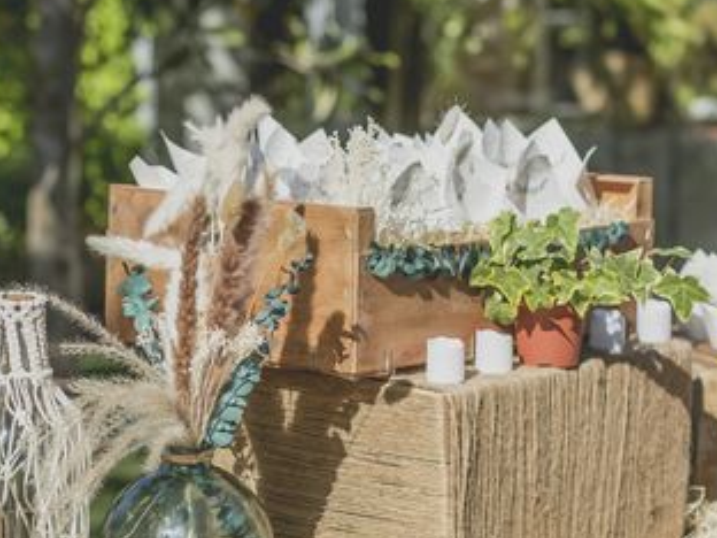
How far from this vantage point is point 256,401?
89.2 inches

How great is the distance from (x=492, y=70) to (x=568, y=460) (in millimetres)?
7522

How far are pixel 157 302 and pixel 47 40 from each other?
11.0ft

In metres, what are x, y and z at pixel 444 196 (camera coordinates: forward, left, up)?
(2.27, -0.11, 0.09)

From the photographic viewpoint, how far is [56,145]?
5.26 meters

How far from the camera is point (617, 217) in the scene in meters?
2.49

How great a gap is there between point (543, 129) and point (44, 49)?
3044mm

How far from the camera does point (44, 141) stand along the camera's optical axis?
5.26 meters

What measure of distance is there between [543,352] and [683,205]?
6.31 metres

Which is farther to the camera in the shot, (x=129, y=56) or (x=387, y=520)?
(x=129, y=56)

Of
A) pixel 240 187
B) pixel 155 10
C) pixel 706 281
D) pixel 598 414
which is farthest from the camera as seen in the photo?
pixel 155 10

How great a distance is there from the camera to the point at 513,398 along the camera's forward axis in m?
2.20

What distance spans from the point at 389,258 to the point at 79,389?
1.35 ft

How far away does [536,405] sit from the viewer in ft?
7.32

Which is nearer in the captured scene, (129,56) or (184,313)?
(184,313)

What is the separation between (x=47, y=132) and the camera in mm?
5263

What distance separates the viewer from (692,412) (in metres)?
2.63

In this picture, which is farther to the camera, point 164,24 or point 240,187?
point 164,24

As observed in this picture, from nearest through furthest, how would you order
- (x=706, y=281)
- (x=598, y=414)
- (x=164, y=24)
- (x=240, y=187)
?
(x=240, y=187)
(x=598, y=414)
(x=706, y=281)
(x=164, y=24)

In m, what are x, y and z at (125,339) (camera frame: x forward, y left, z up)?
(2.33, 0.30, -0.09)

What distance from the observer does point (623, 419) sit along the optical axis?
7.75 ft

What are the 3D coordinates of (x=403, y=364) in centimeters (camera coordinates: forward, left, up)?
(220, -5, -12)

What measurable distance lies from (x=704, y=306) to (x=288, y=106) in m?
5.07
